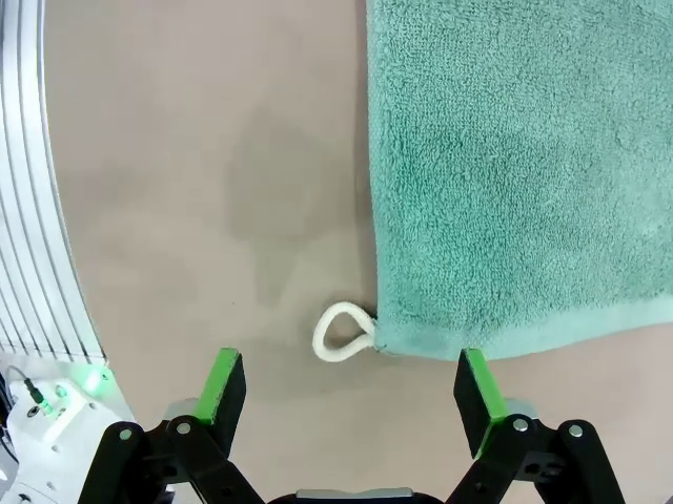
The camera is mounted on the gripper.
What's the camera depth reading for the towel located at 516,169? ~13.6 cm
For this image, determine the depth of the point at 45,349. ~36.2 cm
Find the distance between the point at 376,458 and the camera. ~20.7 cm
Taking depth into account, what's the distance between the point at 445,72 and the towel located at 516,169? ~4.7 cm
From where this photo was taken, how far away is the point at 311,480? ~21.8 cm
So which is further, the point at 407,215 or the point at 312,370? the point at 312,370
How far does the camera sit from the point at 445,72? ~12.3 cm
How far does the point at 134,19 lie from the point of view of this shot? ~11.3 cm
